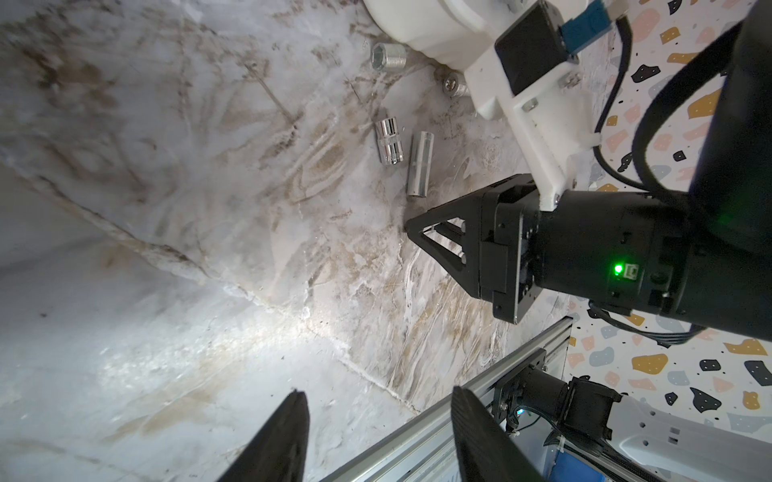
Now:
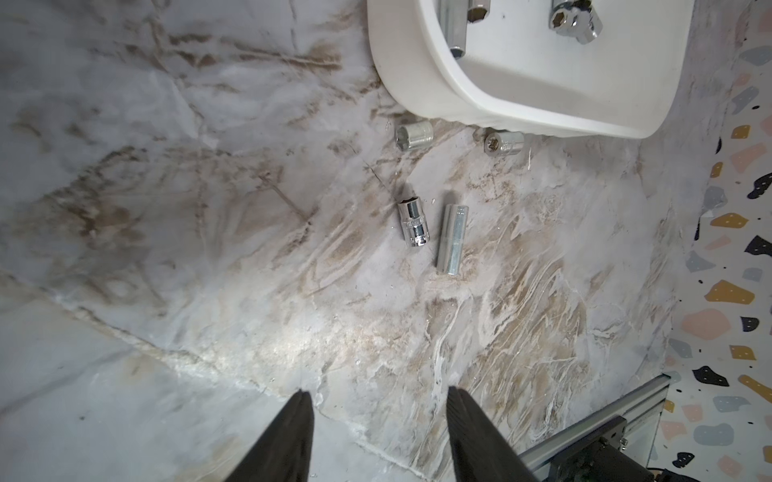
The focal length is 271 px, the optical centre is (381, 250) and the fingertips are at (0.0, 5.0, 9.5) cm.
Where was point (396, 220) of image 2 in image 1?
[373, 140]
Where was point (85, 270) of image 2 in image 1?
[45, 131]
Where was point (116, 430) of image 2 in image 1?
[86, 332]
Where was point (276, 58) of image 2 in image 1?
out of view
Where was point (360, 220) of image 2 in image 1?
[341, 134]
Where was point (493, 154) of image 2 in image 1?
[450, 95]
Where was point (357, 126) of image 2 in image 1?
[338, 37]
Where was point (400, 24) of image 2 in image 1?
out of view
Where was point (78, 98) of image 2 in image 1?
out of view
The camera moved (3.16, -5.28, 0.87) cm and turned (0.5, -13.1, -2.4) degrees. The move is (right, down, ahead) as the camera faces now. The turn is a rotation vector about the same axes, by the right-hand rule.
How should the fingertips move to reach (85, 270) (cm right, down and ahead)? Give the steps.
Same point in image 1: (45, 131)
Lens distortion: small
Corrected for the turn = (45, 131) rotated by (-0.5, 13.1, 2.4) degrees = (174, 147)
Shift in y = 147 − 270 = -123 px
Pixels from centre = 147 − 250 = -103 px
Depth = (focal length × move down − pixels from centre × move ahead) / shift = (271 × (-5.28) − (-103) × 0.87) / (-123) = (-1430.88 − (-89.61)) / (-123) = -1341.27 / (-123) = 10.9 cm
Right of the camera = (x − centre x) × depth / focal length = (85 − 381) × 10.9 / 271 = -11.9 cm
Down from the camera = (y − centre y) × depth / focal length = (270 − 250) × 10.9 / 271 = 0.8 cm
Offset = (right, down, depth) − fingertips = (-11.9, 0.8, 10.9) − (0.0, 5.0, 9.5) = (-11.9, -4.2, 1.4) cm
Between the fingers? no
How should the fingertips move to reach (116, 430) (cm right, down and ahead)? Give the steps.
Same point in image 1: (86, 332)
Lens distortion: small
Corrected for the turn = (86, 332) rotated by (-0.5, 13.1, 2.4) degrees = (193, 310)
Shift in y = 310 − 430 = -120 px
Pixels from centre = 310 − 250 = 60 px
Depth = (focal length × move down − pixels from centre × move ahead) / shift = (271 × (-5.28) − 60 × 0.87) / (-120) = (-1430.88 − 52.2) / (-120) = -1483.08 / (-120) = 12.4 cm
Right of the camera ≈ -12.2 cm
Down from the camera ≈ 7.8 cm
Offset = (right, down, depth) − fingertips = (-12.2, 7.8, 12.4) − (0.0, 5.0, 9.5) = (-12.2, 2.8, 2.9) cm
Between the fingers? no
